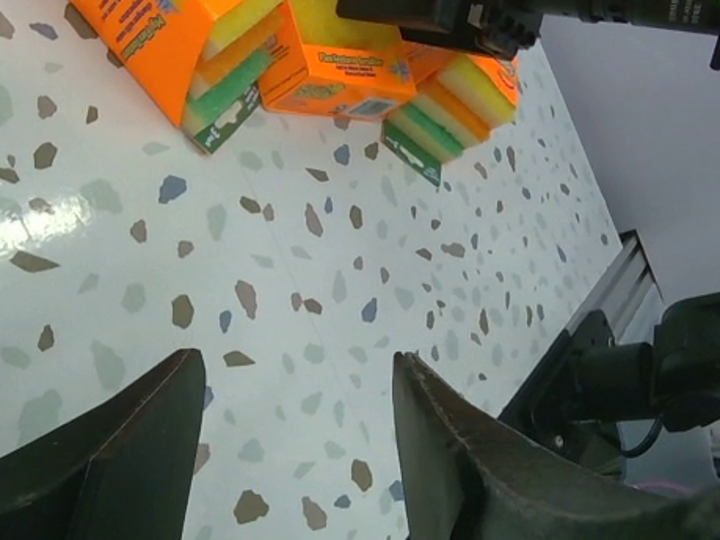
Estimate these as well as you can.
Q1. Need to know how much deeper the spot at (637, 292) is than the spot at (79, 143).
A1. 45.8 cm

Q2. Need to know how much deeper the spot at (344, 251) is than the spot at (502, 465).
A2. 29.3 cm

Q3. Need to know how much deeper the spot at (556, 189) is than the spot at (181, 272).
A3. 34.7 cm

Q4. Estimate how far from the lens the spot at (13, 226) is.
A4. 23.4 cm

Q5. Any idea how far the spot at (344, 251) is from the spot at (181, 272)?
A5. 11.6 cm

